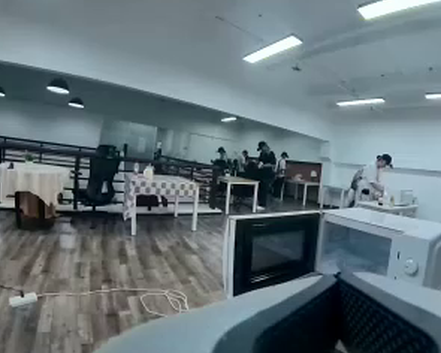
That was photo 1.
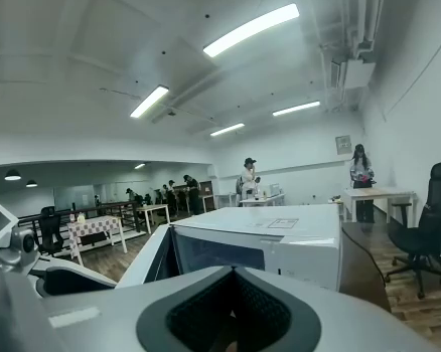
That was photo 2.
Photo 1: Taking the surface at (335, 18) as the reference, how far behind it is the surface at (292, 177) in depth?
10.9 ft
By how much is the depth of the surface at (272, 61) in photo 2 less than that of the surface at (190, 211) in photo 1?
6.8 ft
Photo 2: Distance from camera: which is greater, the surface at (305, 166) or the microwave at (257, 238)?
the surface at (305, 166)
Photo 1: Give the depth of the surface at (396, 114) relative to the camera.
13.9 ft
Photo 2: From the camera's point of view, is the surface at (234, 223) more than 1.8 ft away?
no
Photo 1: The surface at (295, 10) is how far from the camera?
9.6 ft
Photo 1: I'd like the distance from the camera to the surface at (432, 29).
5.5 ft
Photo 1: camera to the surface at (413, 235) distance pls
1.4 ft
